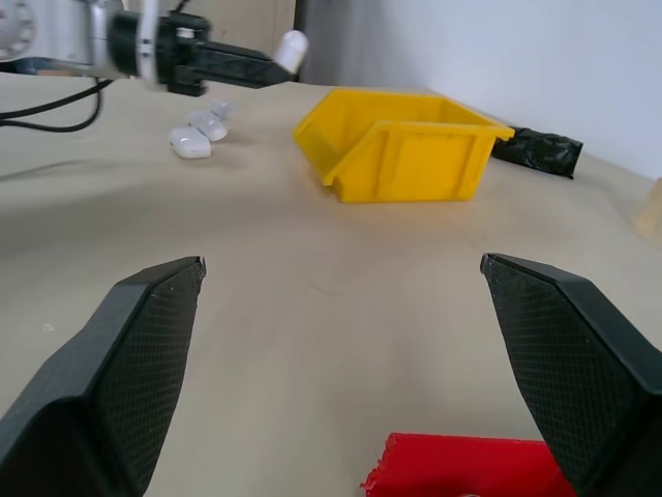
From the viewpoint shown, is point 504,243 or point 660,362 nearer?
point 660,362

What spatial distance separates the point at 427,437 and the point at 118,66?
318 mm

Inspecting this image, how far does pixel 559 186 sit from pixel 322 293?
38.8cm

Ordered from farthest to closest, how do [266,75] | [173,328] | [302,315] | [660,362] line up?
[266,75] > [302,315] > [173,328] > [660,362]

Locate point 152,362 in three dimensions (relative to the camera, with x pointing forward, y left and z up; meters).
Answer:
(0.069, 0.030, -0.020)

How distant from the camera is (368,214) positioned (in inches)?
14.43

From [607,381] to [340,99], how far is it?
0.414 meters

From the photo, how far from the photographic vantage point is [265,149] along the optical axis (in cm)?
47.2

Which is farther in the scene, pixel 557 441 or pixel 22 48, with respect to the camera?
pixel 22 48

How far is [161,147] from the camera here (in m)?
0.433

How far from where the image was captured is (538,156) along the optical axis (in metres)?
0.544

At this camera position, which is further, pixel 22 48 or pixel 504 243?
pixel 504 243

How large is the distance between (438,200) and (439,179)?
0.086 ft

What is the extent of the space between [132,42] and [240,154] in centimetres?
16.8

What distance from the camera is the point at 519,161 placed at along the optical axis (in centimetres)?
55.0

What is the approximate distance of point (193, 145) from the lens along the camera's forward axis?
1.328 feet

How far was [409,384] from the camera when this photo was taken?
0.203m

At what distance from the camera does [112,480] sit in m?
0.060

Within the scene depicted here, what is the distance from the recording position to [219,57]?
1.021 feet

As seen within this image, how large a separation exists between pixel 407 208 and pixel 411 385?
0.705ft

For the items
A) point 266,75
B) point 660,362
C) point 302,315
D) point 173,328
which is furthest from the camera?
point 266,75

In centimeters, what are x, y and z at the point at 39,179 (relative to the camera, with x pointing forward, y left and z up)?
(33.6, 23.8, 5.7)

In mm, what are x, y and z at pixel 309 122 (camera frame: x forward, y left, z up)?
(422, 16, 130)
